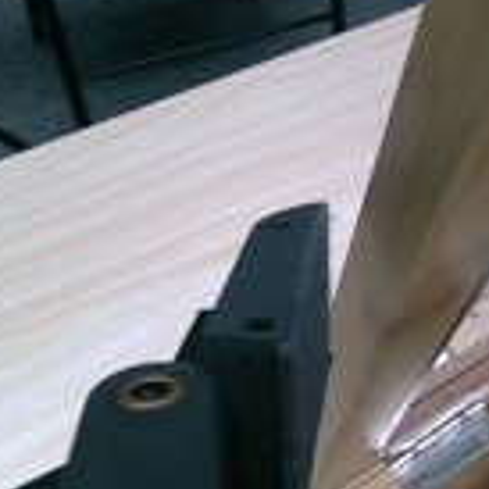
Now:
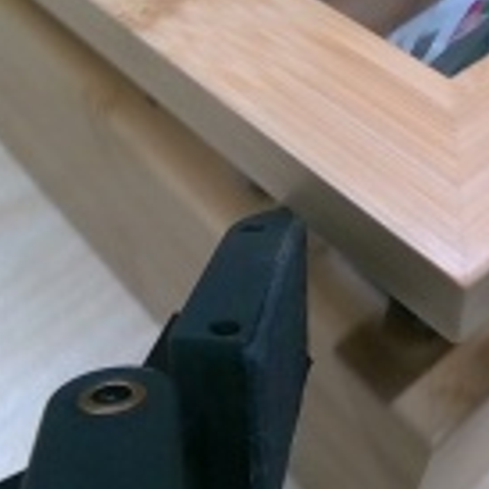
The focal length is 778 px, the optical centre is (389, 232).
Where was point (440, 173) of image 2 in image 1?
out of view
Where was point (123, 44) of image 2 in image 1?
out of view
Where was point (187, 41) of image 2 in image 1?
out of view
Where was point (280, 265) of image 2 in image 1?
on the gripper
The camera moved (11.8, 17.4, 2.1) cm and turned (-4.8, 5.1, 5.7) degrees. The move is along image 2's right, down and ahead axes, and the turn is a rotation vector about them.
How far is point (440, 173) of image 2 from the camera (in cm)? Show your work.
Match in image 1: out of view, so can't triangulate
Depth by eye ≈ 8.9 cm
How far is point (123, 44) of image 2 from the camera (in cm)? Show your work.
Match in image 1: out of view, so can't triangulate
Depth by eye ≈ 11.0 cm
